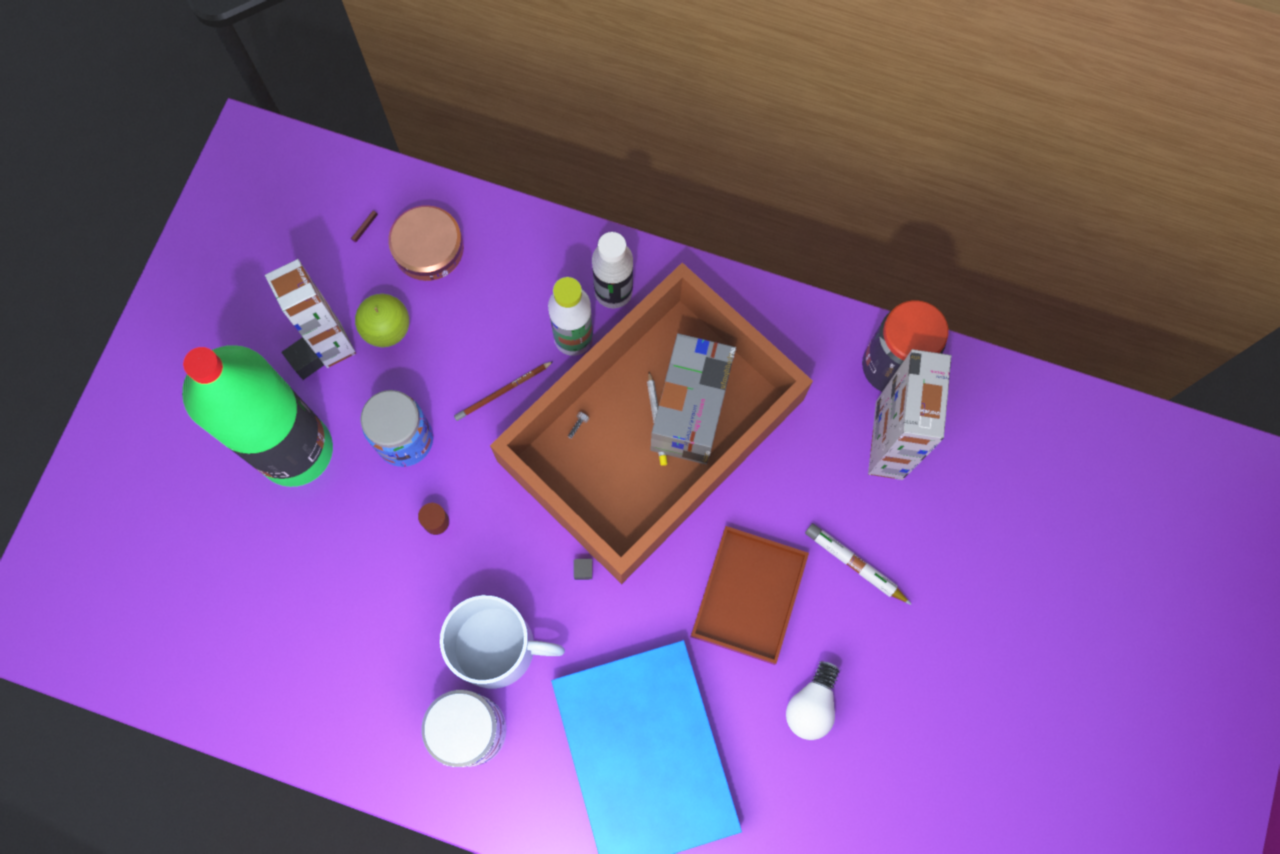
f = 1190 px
camera to the tray at pixel column 750, row 595 distance pls
In feet, please. Just the number.
4.3
Determine whether the spot at column 734, row 256 or the bottle at pixel column 570, row 317 is closer to the camera.
bottle at pixel column 570, row 317
Estimate the real-world distance between the bottle at pixel column 570, row 317 and the tray at pixel column 750, row 595. In feet, please. Just the number.
1.2
